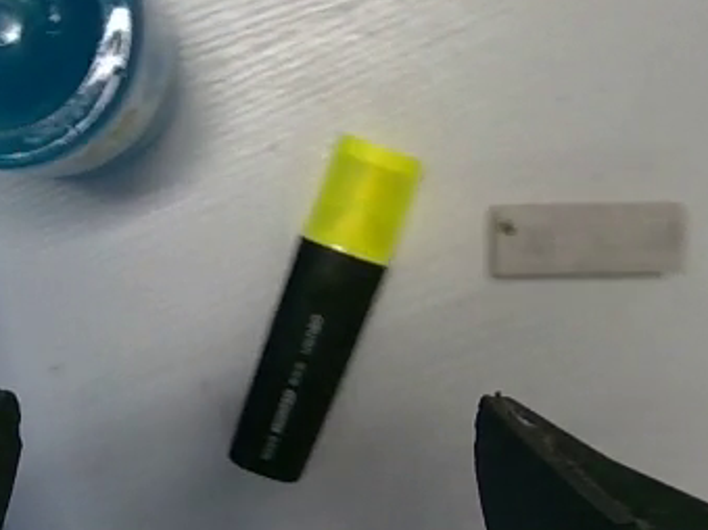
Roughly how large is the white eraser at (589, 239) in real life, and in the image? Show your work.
Real size ≈ 5.7 cm
Edge pixels: (489, 239), (686, 239)
Apparent size = 686 − 489 = 197 px
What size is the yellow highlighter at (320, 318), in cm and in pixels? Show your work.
Real size ≈ 10.3 cm
Edge pixels: (264, 474), (382, 148)
Apparent size = √((382 − 264)² + (474 − 148)²) = 347 px
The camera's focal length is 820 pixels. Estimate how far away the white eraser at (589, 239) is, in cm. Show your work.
Distance = focal length × real size ÷ apparent size = 820 × 5.7 ÷ 197 = 23.7 cm
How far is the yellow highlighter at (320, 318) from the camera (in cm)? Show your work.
Distance = focal length × real size ÷ apparent size = 820 × 10.3 ÷ 347 = 24.3 cm
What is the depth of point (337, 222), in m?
0.23
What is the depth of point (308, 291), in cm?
23.9
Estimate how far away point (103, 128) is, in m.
0.18
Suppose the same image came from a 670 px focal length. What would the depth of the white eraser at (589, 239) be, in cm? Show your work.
Distance = focal length × real size ÷ apparent size = 670 × 5.7 ÷ 197 = 19.4 cm
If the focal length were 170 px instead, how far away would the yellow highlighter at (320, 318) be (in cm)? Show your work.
Distance = focal length × real size ÷ apparent size = 170 × 10.3 ÷ 347 = 5.0 cm
